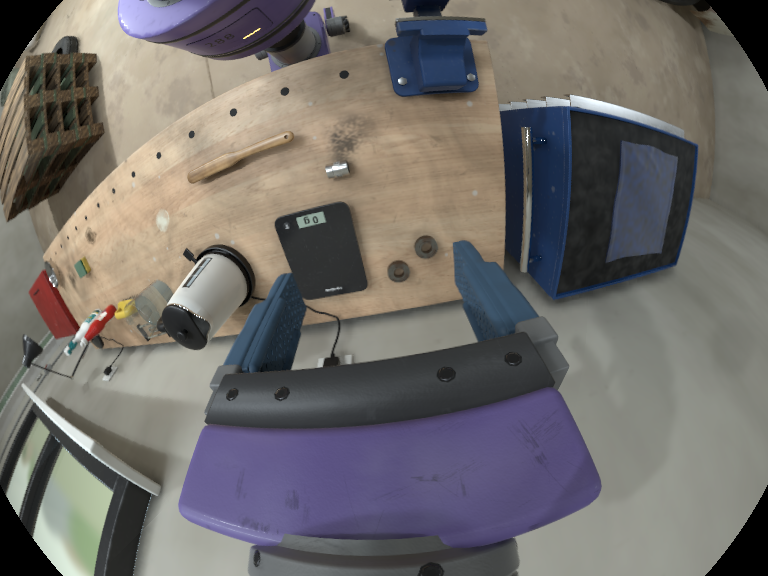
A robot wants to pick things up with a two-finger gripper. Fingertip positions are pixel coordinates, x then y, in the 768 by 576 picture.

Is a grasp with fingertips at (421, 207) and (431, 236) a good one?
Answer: No

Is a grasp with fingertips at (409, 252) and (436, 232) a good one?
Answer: Yes

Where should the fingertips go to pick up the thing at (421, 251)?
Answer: [[410, 252], [440, 239]]

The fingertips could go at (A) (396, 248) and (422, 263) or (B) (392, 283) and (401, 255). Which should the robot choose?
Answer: B

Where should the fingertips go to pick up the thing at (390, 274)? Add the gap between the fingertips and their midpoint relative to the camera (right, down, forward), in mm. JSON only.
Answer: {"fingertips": [[382, 272], [414, 266]], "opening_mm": 76, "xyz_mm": [34, -43, 604]}

